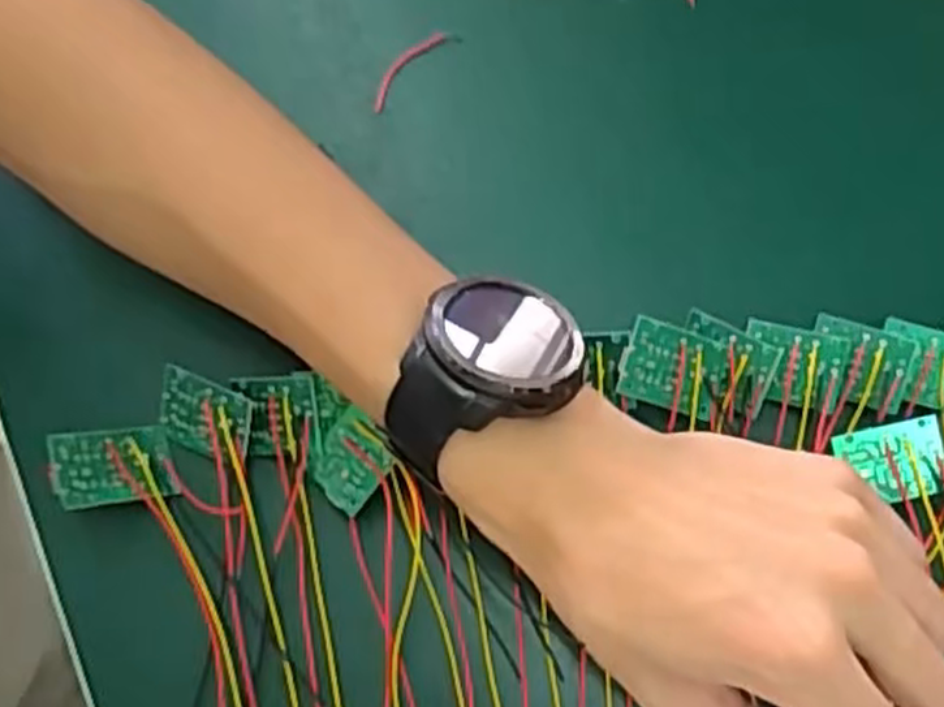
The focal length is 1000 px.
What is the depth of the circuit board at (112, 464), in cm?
32.8
